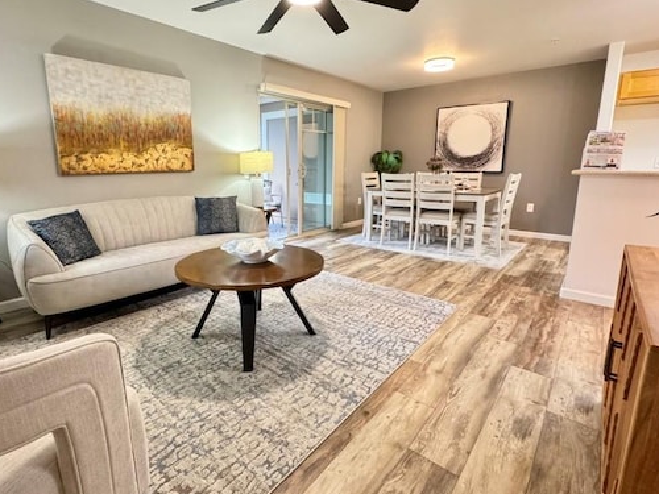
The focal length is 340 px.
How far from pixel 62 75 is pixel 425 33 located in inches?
134

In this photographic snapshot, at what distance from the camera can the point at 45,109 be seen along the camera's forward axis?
97.4 inches

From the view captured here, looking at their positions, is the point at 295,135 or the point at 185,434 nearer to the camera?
the point at 185,434

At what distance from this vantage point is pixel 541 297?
10.3ft

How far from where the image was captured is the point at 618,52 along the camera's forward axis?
4000mm

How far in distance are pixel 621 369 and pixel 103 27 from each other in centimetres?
401

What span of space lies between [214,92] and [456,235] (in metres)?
3.67

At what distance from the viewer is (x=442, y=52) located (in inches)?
164

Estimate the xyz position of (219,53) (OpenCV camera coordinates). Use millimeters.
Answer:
(-1253, -2191, 3639)

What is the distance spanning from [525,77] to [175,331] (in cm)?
570

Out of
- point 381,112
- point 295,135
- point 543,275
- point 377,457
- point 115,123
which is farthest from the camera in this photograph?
point 381,112

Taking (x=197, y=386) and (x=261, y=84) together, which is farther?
(x=261, y=84)

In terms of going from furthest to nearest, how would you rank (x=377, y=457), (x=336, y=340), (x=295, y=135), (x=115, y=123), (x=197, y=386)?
1. (x=295, y=135)
2. (x=115, y=123)
3. (x=336, y=340)
4. (x=197, y=386)
5. (x=377, y=457)

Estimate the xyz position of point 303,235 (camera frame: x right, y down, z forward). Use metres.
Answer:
(-0.43, -0.20, 5.32)

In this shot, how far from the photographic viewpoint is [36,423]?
68 centimetres

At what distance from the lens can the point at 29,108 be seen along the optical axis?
2393 millimetres

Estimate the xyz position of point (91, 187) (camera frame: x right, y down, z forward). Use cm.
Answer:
(-215, -54, 286)

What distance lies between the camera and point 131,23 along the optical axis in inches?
113

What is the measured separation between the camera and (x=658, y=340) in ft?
2.64

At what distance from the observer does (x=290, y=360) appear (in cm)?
202

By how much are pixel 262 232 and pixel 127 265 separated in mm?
1358

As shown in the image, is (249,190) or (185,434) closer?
(185,434)

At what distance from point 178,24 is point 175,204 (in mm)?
1782
